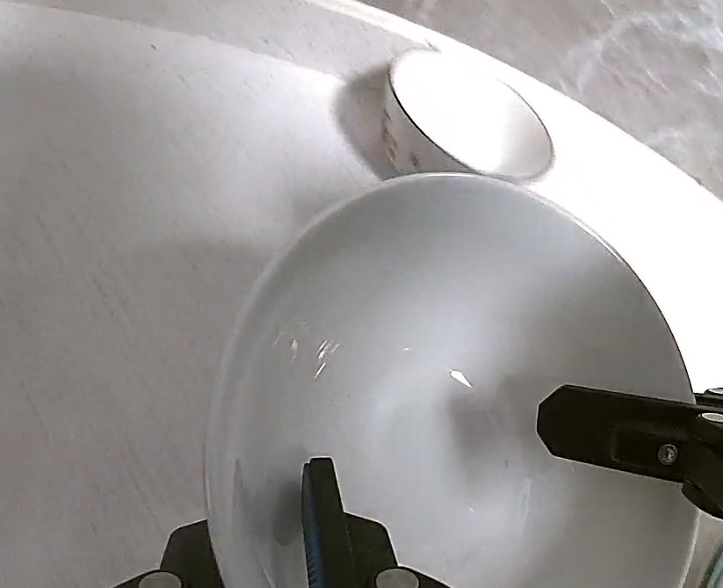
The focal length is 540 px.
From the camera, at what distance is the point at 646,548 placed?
0.448ft

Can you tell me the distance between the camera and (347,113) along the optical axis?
374 millimetres

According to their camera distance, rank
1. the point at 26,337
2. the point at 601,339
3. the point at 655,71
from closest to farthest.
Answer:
1. the point at 601,339
2. the point at 26,337
3. the point at 655,71

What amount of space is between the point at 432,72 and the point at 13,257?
0.319m

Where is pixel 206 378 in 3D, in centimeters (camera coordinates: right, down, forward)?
(-7.2, 3.9, 24.5)

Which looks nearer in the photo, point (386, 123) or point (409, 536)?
point (409, 536)

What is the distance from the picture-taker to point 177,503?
0.696ft

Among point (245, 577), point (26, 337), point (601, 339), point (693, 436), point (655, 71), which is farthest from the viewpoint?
point (655, 71)

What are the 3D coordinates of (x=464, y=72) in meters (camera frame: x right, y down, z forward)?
(0.085, -0.175, 0.403)

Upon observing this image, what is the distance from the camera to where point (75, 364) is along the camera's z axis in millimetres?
224

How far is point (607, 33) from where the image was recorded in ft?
1.317

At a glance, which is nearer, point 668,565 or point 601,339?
point 668,565

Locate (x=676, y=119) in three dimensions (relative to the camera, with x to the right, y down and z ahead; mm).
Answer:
(321, -179, 461)

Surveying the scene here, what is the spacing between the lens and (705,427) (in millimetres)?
118

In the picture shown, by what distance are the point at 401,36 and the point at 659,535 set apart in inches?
15.39

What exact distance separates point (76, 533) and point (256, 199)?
20.2 cm

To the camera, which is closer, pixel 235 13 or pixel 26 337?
pixel 26 337

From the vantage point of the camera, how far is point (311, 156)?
13.40 inches

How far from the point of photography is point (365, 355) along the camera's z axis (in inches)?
6.02

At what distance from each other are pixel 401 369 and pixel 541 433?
5.0cm

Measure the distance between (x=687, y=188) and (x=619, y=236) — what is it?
0.172 meters

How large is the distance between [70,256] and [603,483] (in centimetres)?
25.7

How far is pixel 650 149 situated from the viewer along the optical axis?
0.501 m
